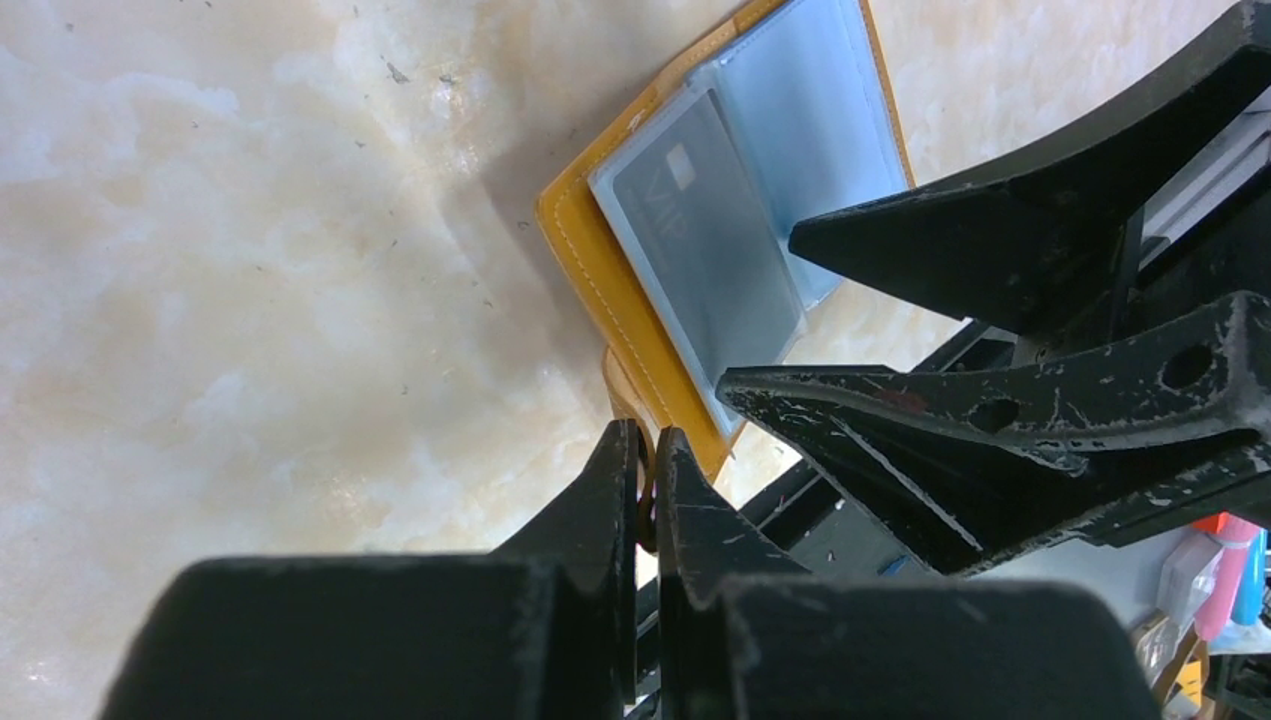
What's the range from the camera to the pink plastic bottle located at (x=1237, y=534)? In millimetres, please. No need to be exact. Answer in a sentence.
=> It's roughly 619 millimeters from the lens.
